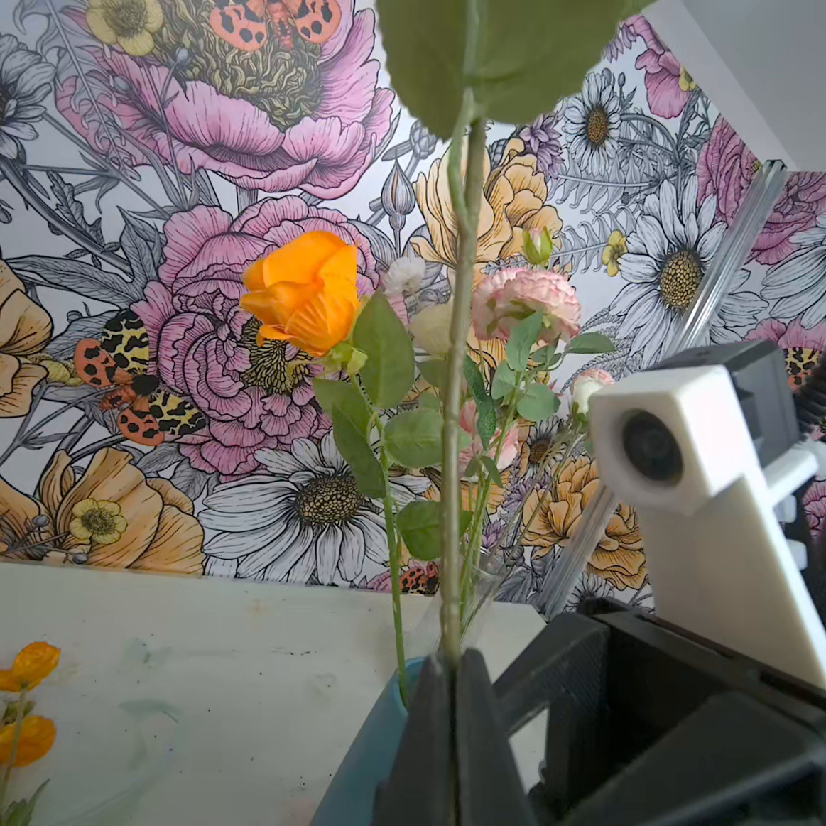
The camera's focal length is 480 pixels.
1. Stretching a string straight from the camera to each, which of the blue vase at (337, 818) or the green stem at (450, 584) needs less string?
the green stem
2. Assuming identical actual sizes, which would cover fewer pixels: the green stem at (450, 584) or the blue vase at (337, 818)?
the blue vase
